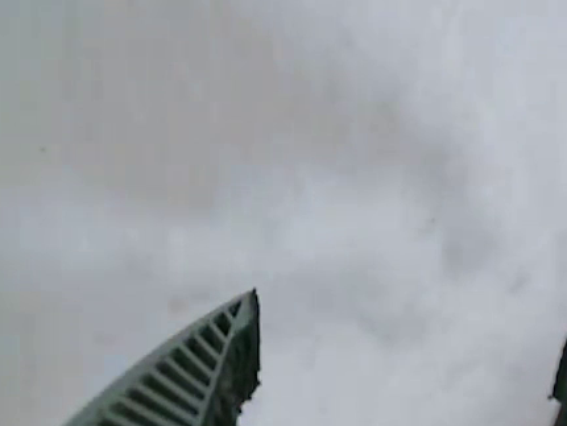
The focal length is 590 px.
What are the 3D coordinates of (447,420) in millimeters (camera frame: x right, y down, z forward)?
(41, 52, 149)

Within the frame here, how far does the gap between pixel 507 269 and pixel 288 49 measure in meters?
0.075

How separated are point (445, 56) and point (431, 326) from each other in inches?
2.55

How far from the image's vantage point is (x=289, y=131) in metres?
0.138

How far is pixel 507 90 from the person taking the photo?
139 millimetres

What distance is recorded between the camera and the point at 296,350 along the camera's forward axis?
145mm

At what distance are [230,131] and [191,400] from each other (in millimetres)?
68

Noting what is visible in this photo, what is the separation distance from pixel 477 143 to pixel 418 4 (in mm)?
35

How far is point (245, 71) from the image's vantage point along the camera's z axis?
0.447 ft

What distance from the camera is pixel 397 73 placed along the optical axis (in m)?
0.138

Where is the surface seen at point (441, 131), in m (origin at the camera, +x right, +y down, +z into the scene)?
(0.037, -0.019, 0.140)

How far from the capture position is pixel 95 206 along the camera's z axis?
13.9 centimetres

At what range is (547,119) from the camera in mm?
141

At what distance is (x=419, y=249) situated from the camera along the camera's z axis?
0.470 ft

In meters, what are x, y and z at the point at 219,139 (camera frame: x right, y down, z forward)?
(-0.015, -0.017, 0.138)

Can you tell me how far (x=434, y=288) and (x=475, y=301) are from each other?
11mm

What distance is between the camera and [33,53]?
134 mm
